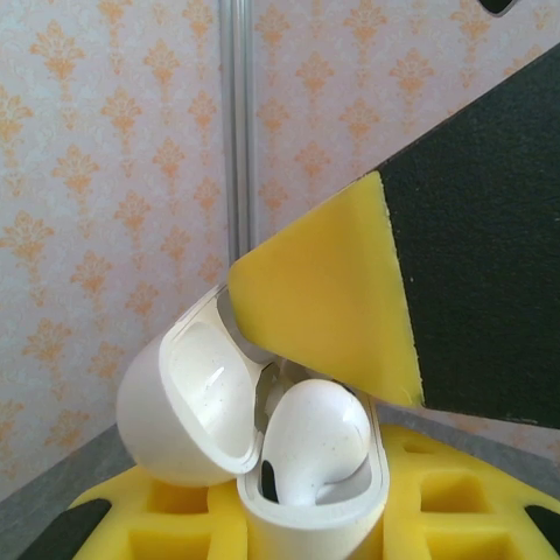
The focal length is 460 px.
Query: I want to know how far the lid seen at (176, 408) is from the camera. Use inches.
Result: around 2.2 inches
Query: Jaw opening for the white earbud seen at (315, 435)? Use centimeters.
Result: around 1.6 centimeters
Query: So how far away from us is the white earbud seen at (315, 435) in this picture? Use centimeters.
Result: around 6.2 centimeters
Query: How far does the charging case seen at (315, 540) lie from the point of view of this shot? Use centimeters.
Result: around 5.7 centimeters
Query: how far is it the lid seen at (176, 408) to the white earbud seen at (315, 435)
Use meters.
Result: around 0.019 meters
